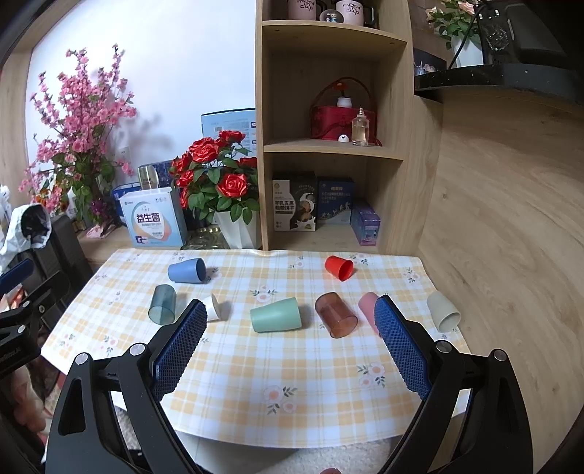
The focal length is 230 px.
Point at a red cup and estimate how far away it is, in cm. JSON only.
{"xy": [339, 267], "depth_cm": 62.0}
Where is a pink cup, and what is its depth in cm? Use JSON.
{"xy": [368, 300], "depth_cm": 50.8}
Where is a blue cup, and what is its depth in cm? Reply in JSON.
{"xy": [189, 270], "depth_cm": 59.5}
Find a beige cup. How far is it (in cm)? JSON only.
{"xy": [445, 313], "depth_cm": 43.4}
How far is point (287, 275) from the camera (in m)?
0.676
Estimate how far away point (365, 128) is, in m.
0.612
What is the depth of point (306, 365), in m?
0.416
